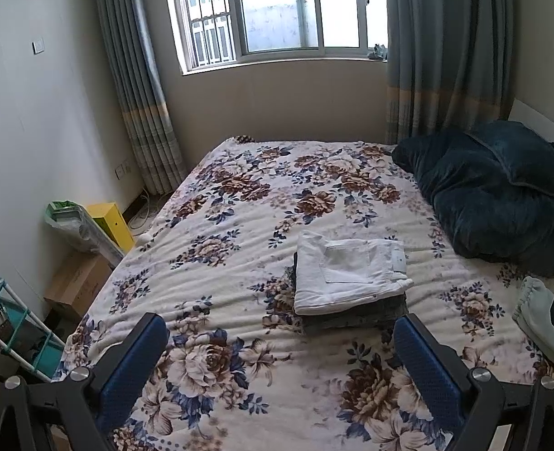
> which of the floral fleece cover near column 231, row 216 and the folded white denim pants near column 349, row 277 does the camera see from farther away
the floral fleece cover
